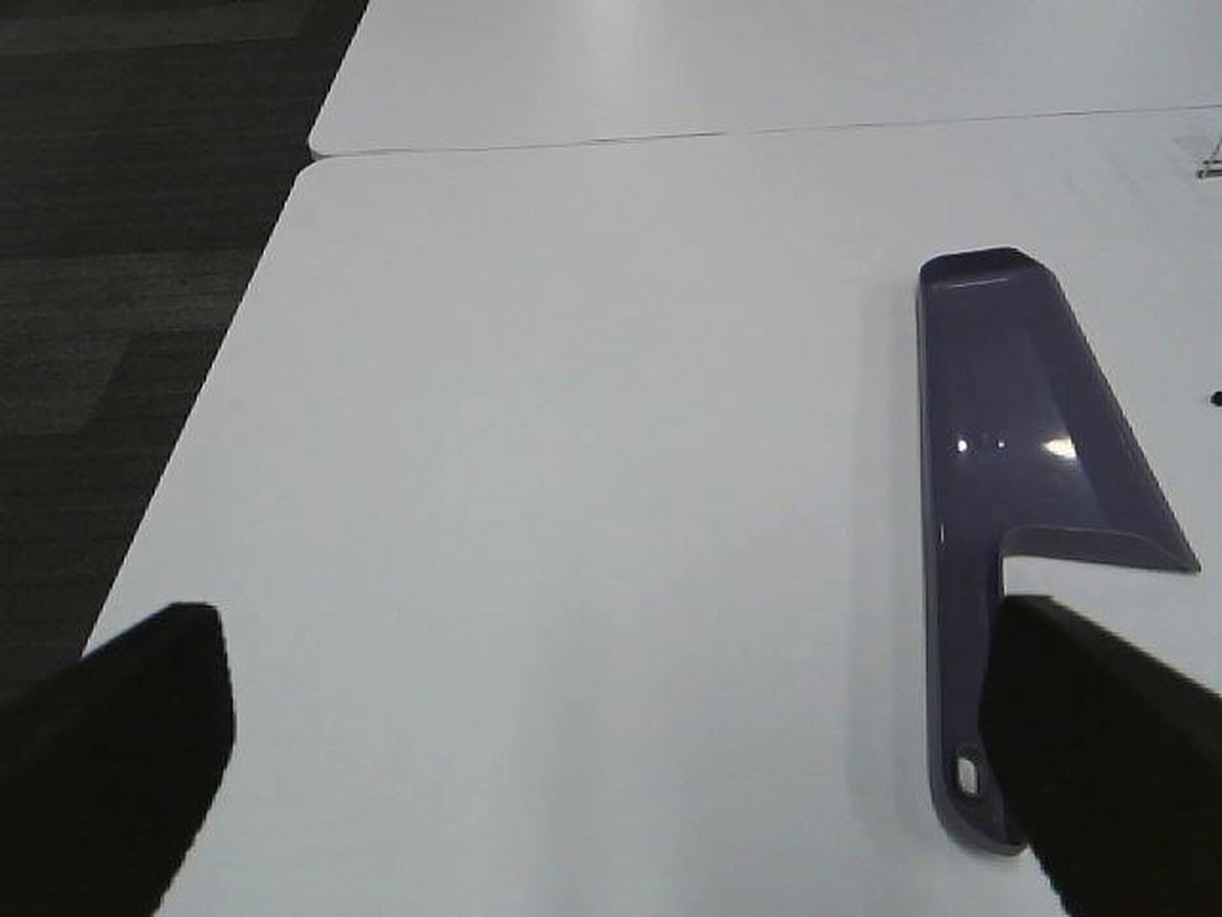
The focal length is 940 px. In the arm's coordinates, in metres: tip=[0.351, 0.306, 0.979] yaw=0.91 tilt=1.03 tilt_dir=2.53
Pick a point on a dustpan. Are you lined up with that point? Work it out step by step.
Dustpan: pixel (1020, 497)
Going straight down, the gripper lands: below the picture
Gap right in the picture ≈ 0.178 m
Gap up in the picture ≈ 0.195 m
Picture right, in the arm's axes = (cos(yaw), sin(yaw)) = (cos(0.91), sin(0.91)) = (0.614, 0.790)
Picture up, in the arm's axes = (-sin(yaw), cos(yaw)) = (-0.790, 0.614)
Move = gap right × picture right + gap up × picture up = 0.178 × (0.614, 0.790) + 0.195 × (-0.790, 0.614) = (-0.045, 0.260) m
New position = tip + move = (0.351, 0.306) + (-0.045, 0.260) = (0.306, 0.566) m
Distance to move = √((-0.045)² + 0.260²) = 0.264 m
Lined up (within 0.02 m)? 0.264 ≥ 0.02, so no
